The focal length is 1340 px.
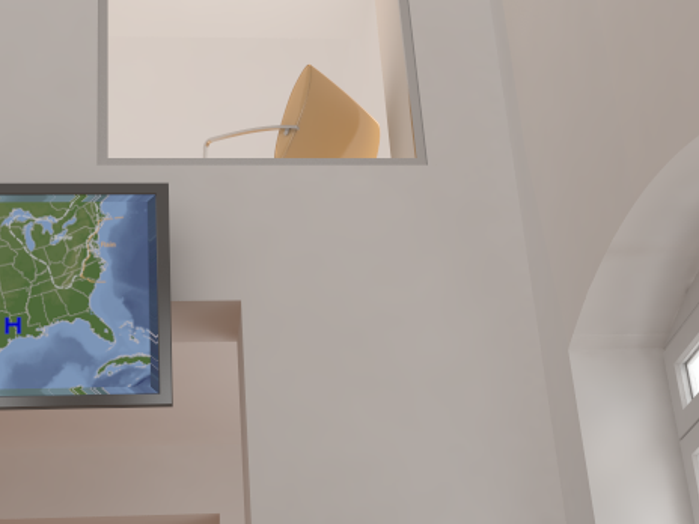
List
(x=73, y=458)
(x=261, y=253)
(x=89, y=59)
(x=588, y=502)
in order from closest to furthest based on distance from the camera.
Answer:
(x=588, y=502)
(x=261, y=253)
(x=89, y=59)
(x=73, y=458)

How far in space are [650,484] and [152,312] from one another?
1.83 metres

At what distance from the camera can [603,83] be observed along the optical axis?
4.38m

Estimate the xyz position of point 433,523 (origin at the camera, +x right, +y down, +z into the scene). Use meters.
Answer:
(0.29, 0.92, 4.65)

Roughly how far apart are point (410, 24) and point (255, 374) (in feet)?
5.81

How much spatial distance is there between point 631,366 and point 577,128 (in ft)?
2.79

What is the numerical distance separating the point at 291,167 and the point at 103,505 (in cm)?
264

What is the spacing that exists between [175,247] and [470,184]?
1.21m

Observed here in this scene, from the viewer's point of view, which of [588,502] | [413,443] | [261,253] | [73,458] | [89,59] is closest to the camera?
[588,502]

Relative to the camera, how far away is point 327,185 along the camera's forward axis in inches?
209

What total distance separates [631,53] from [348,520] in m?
1.81

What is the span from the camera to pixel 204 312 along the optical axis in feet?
16.6

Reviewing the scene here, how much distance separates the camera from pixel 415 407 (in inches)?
192

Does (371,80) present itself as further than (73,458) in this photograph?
No

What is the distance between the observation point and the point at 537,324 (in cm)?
510

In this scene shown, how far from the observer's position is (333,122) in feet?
18.0

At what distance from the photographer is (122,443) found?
7.19m

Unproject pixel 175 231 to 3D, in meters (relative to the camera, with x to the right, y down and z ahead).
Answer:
(-0.66, -0.12, 5.11)

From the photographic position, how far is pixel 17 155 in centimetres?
519

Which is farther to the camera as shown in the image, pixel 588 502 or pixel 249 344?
pixel 249 344

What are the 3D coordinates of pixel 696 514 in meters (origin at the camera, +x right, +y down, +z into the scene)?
(1.14, 0.83, 4.39)

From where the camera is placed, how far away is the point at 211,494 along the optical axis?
716 cm

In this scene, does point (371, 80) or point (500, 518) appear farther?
point (371, 80)
